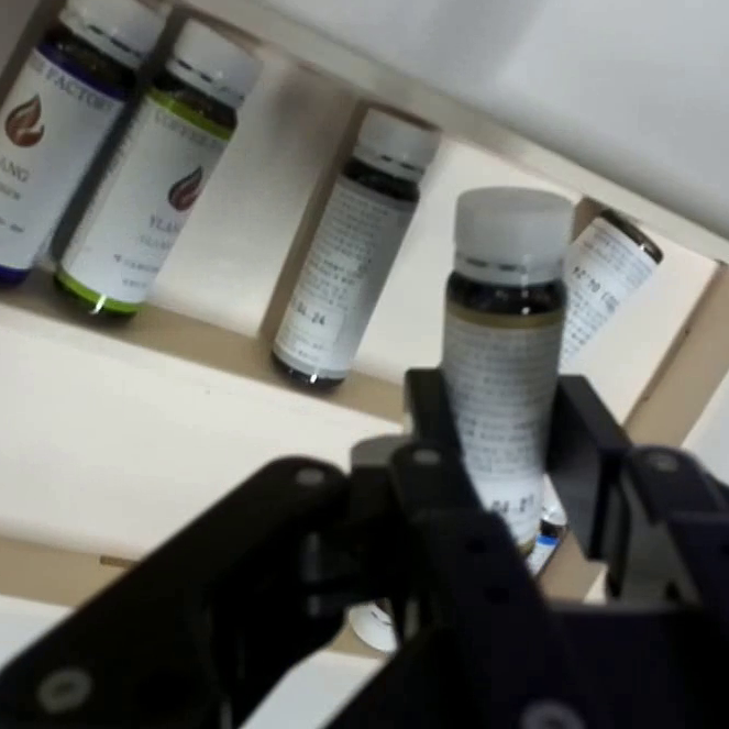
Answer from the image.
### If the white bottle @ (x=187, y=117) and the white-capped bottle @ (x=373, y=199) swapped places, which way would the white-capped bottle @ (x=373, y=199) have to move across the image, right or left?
Left

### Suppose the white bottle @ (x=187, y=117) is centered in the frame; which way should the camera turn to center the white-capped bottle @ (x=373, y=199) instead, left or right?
Right

